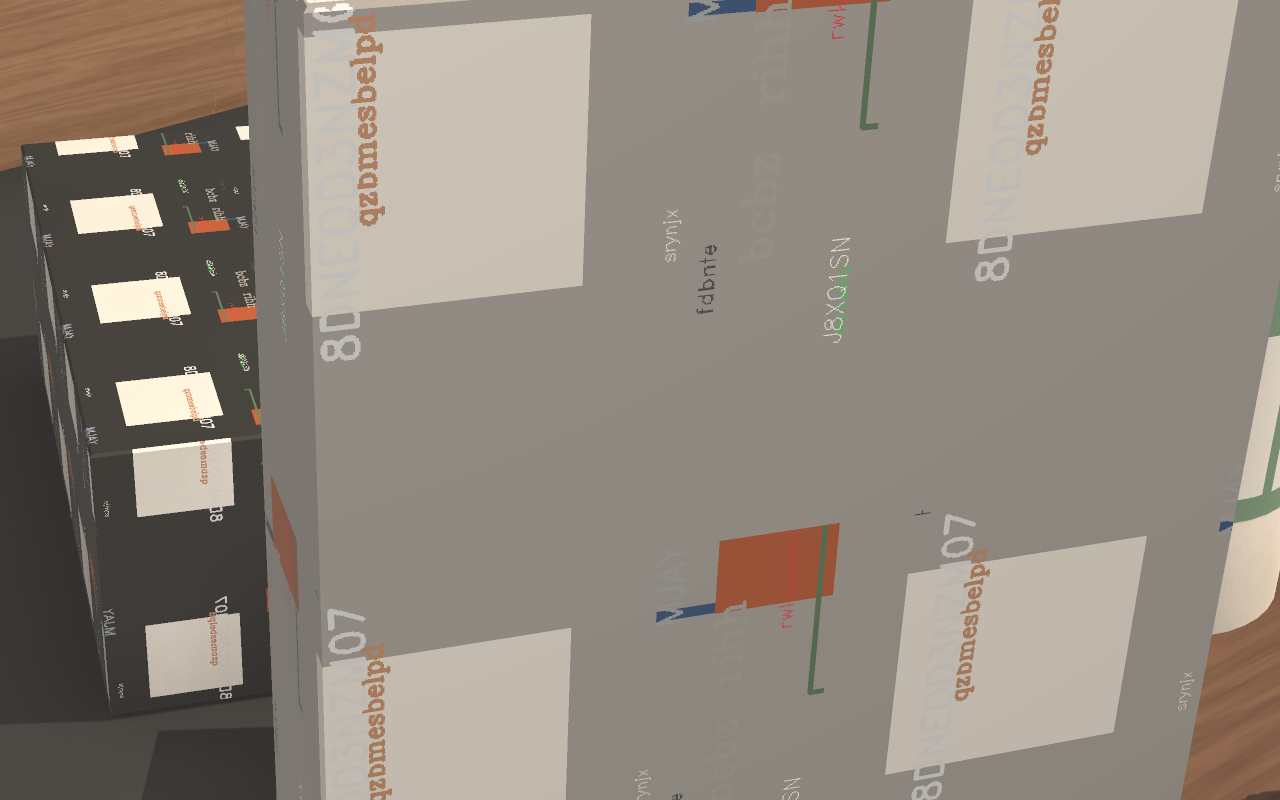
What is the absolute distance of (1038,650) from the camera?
51.1cm

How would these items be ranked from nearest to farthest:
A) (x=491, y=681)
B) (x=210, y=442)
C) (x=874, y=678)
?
1. (x=491, y=681)
2. (x=874, y=678)
3. (x=210, y=442)

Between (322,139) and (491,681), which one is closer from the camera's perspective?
(322,139)

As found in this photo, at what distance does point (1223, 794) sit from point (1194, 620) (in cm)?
17.0

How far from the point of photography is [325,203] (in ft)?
1.339

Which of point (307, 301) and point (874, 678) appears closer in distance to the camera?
point (307, 301)

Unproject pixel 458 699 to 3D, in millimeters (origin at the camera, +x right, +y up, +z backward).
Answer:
(-35, -57, -468)

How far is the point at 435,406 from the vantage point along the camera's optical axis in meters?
0.434

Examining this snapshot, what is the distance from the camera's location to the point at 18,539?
29.95 inches

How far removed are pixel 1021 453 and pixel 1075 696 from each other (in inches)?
2.63

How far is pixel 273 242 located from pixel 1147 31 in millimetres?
163

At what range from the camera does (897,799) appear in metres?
0.519

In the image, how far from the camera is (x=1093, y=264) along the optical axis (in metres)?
0.466

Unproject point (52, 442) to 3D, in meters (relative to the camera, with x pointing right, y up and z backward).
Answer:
(-0.194, -0.014, -0.811)

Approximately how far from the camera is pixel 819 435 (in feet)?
1.526

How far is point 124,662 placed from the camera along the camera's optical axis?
0.676 metres

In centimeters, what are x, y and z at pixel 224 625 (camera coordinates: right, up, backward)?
(-11.5, -6.2, -68.0)

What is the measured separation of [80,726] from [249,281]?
140 mm

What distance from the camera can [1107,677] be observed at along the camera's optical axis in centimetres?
52.1

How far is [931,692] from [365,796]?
0.391 feet

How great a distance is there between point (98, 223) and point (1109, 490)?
0.379 metres

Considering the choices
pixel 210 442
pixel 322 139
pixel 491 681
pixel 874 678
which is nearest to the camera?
pixel 322 139
